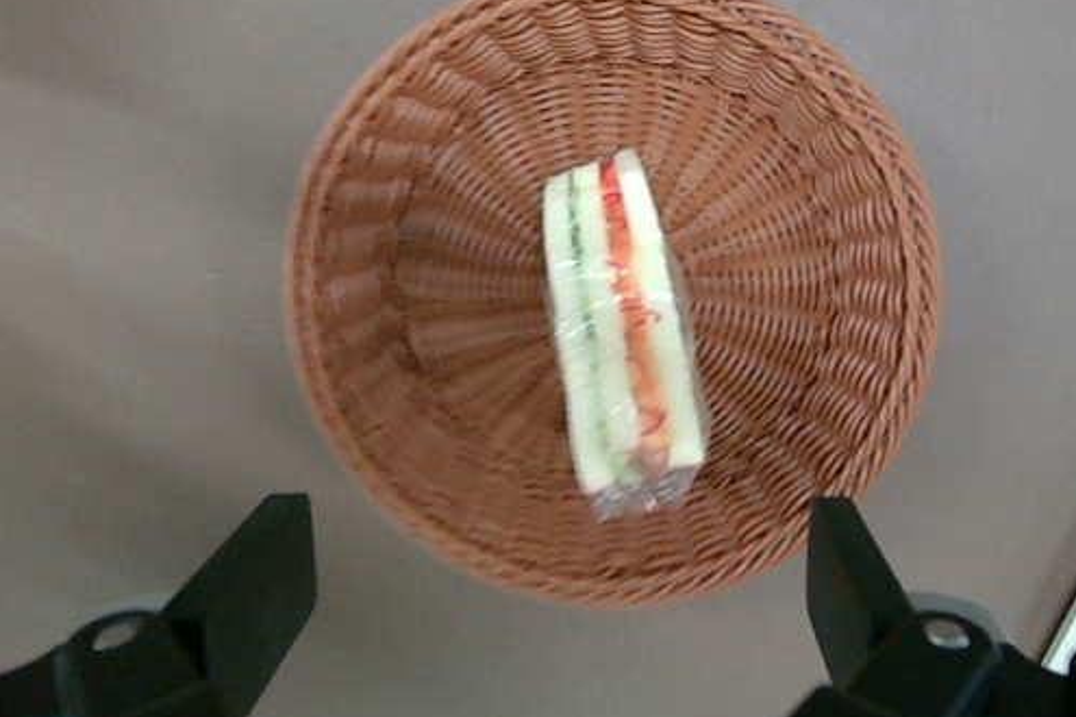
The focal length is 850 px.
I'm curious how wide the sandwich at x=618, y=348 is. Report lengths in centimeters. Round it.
5 centimeters.
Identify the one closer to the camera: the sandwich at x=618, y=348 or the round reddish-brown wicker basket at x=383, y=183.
The sandwich.
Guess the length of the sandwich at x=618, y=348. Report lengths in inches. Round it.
6 inches.
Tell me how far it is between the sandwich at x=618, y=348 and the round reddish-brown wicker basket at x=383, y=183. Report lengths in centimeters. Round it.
15 centimeters.
